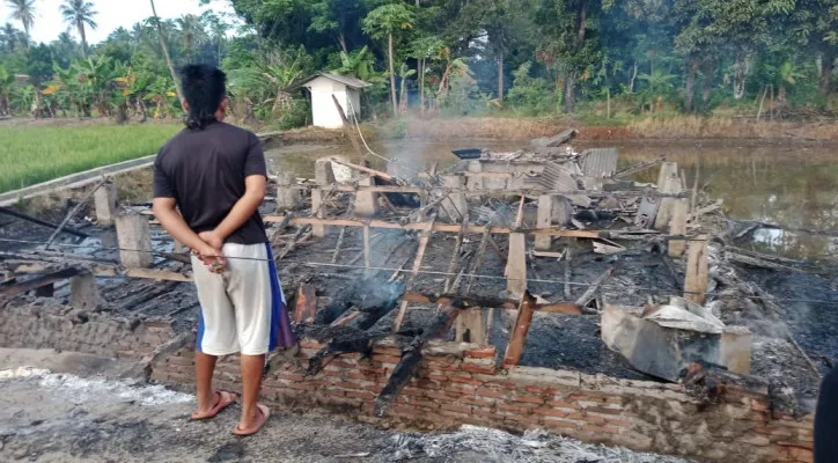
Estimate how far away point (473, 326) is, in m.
4.145
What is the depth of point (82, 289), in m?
5.758
